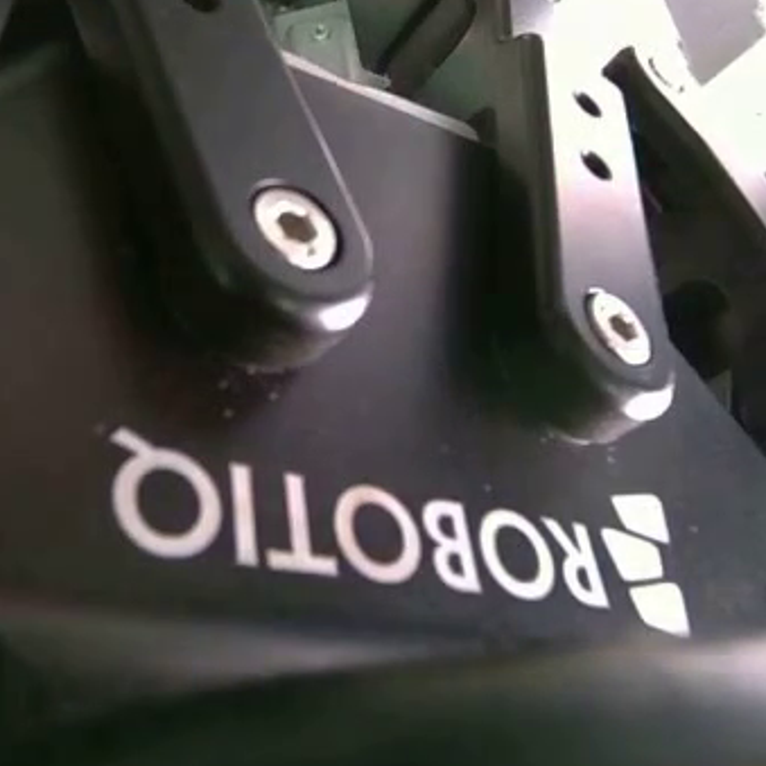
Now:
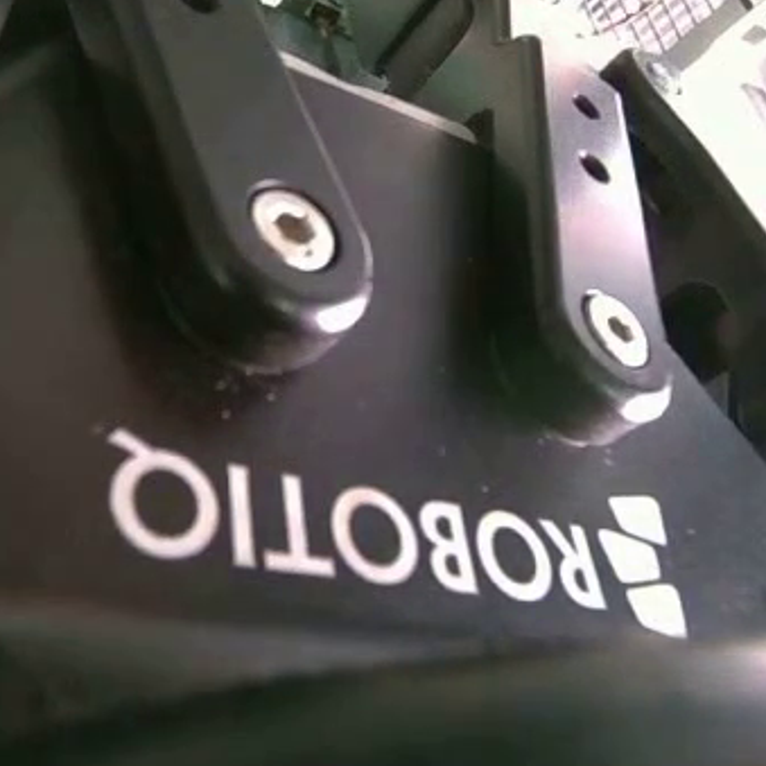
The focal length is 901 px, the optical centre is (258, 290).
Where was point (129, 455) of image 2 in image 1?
moved
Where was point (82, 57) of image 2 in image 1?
on the gripper
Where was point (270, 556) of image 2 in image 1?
moved
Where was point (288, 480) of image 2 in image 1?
moved
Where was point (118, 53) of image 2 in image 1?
on the gripper
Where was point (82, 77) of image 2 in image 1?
on the gripper
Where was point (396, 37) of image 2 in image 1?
on the gripper
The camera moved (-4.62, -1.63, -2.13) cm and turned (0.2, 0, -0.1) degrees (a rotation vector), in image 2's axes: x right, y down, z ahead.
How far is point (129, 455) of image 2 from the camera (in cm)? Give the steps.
Same point in image 1: it moved, so can't triangulate
Depth by eye ~ 6.5 cm
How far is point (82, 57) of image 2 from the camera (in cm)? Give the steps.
Same point in image 1: it moves with the camera, so can't triangulate
Depth by eye ~ 8.6 cm
